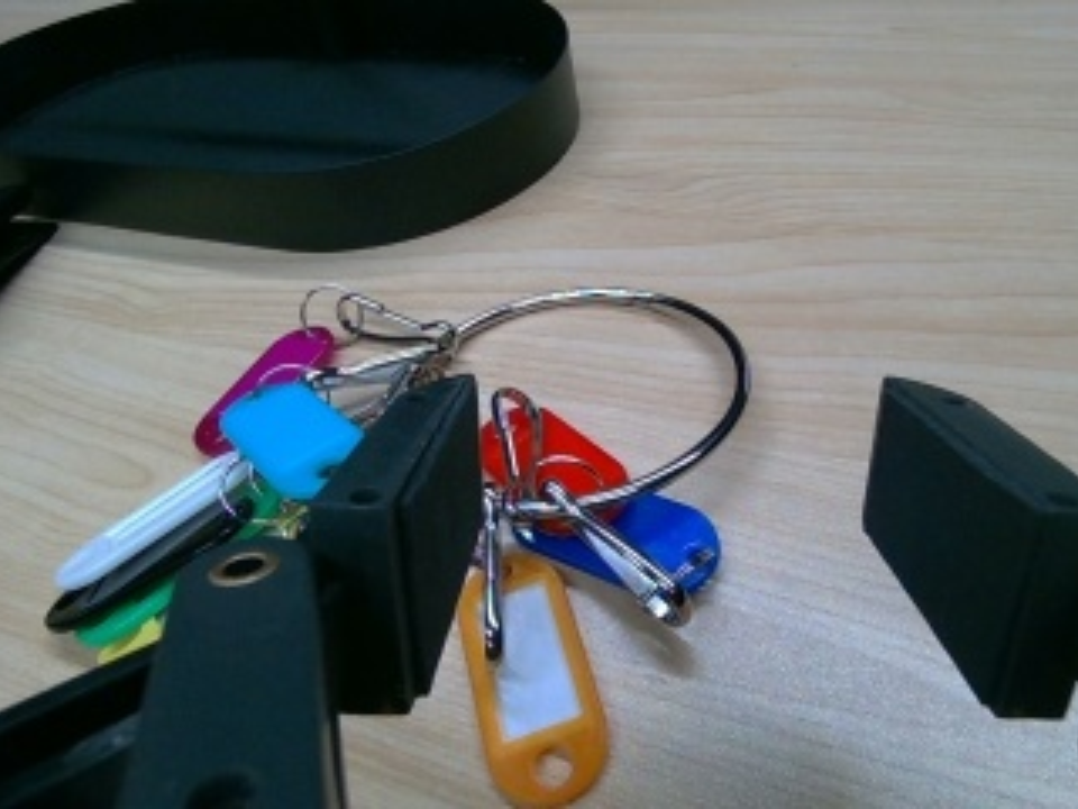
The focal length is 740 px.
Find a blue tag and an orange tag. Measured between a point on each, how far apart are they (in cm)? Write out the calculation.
Blue tag: pixel (281, 426), depth ≈ 16.4 cm
Orange tag: pixel (533, 692), depth ≈ 13.1 cm
Difference in the image plane ≈ 7.7 cm
Depth difference = 16.4 - 13.1 = 3.3 cm
Total distance = √(difference in the image plane² + depth difference²) = √(7.7² + 3.3²) = 8.4 cm
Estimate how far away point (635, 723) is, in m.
0.129
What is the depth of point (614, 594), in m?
0.147
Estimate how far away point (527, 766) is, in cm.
12.4
